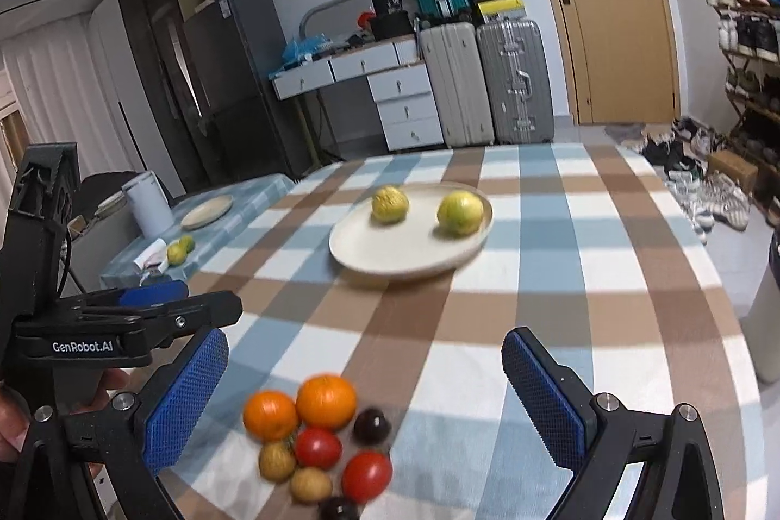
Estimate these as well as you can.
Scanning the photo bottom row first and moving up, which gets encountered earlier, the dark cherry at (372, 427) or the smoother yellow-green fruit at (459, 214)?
The dark cherry
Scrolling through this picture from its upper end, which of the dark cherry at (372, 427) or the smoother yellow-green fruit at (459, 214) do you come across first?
The smoother yellow-green fruit
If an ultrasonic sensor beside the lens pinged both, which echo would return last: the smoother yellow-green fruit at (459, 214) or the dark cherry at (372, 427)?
The smoother yellow-green fruit
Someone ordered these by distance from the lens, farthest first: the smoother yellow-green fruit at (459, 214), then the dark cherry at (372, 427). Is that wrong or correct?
Correct
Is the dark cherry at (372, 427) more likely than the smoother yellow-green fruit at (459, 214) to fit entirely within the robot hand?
Yes
